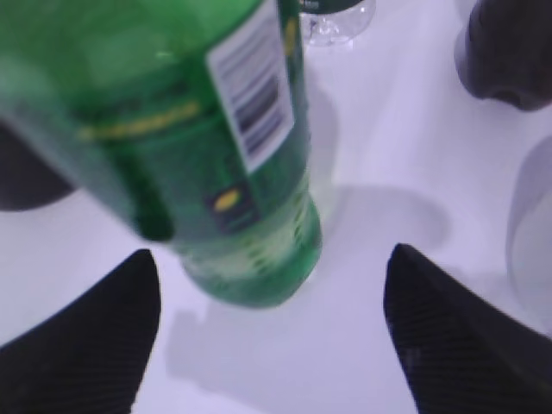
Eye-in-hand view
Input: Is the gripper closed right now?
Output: No, the two fingers are apart.
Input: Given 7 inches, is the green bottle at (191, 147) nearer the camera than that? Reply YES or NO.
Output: YES
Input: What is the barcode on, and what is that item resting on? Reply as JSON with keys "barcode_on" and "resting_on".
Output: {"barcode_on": "green container", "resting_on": "pale flat surface"}
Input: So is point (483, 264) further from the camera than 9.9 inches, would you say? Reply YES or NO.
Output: NO
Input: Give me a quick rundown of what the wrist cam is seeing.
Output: A green, bottle-like container with a barcode label takes up the upper left, standing on a pale surface. Two dark, blurry gripper fingers come in from the bottom corners. Parts of other objects show along the edges, including a dark one at the top right and a whitish one on the right.
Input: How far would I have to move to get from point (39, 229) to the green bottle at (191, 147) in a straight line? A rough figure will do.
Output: Approx. 7 inches
